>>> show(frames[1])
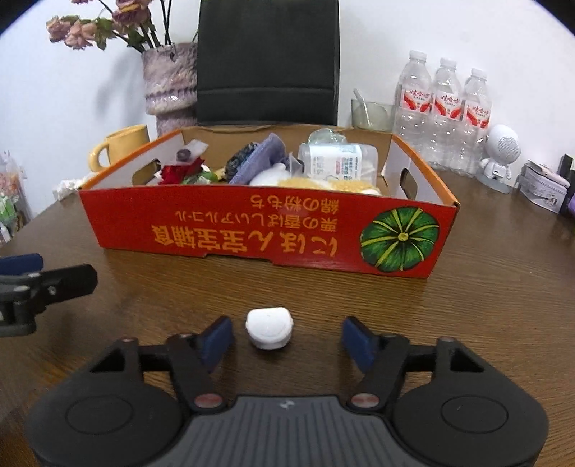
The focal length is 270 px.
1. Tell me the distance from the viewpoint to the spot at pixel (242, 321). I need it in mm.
172
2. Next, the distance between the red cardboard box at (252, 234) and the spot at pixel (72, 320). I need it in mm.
169
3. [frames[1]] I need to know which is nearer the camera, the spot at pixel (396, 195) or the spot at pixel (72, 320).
spot at pixel (72, 320)
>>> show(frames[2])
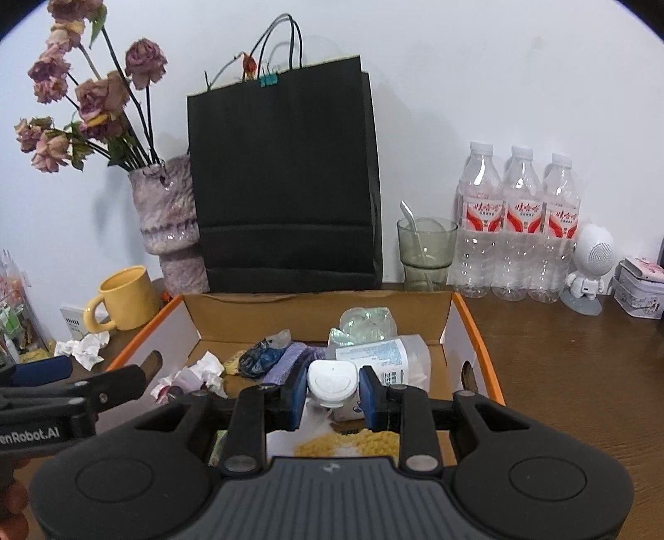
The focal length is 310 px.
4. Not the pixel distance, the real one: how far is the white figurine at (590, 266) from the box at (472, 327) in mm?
282
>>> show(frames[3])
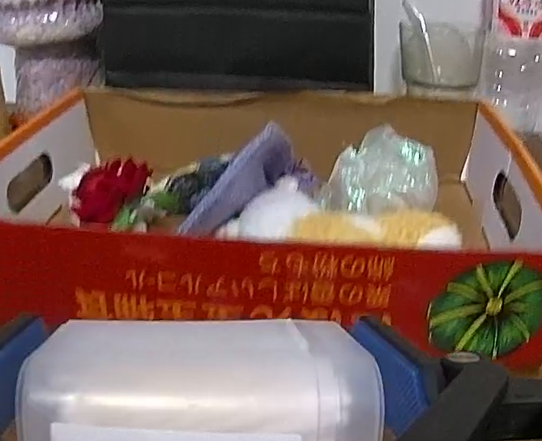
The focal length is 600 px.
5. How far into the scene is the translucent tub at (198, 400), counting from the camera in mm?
93
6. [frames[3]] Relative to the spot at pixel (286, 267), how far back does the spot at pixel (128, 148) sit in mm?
228
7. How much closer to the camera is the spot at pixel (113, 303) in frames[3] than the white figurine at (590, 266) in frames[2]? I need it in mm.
51
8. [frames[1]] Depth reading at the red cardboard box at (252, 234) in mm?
195
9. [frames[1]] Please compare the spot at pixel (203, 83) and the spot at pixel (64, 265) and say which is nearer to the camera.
spot at pixel (64, 265)
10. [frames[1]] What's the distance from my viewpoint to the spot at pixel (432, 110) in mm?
378
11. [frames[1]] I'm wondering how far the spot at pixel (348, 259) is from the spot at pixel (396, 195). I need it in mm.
150
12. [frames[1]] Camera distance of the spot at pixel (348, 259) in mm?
199
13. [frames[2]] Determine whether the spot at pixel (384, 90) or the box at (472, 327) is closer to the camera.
box at (472, 327)
